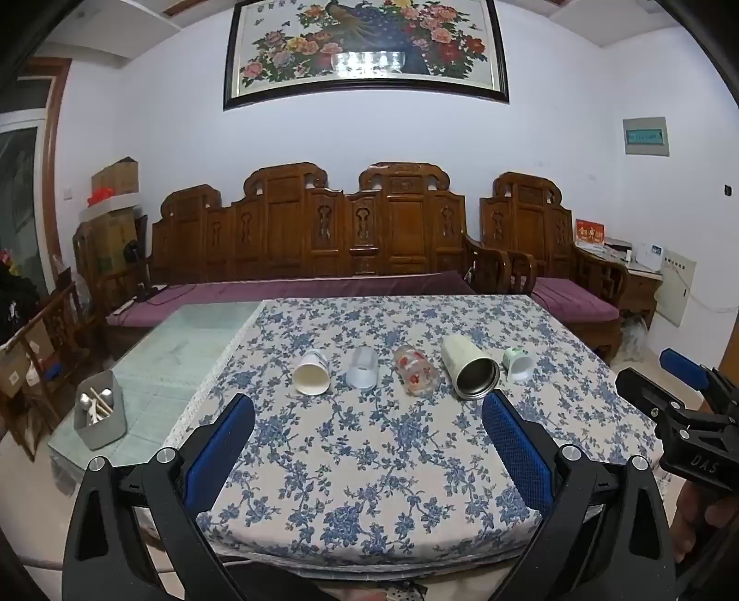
foreground pick, the white paper cup at column 311, row 373 vs the blue-flowered tablecloth at column 369, row 462 = the blue-flowered tablecloth
the small white-green cup at column 518, row 364 z-depth = 21.0 in
point column 176, row 156 range from camera = 56.3 in
depth at point column 326, row 243 = 62.9 in
point column 399, row 203 depth value = 60.9 in
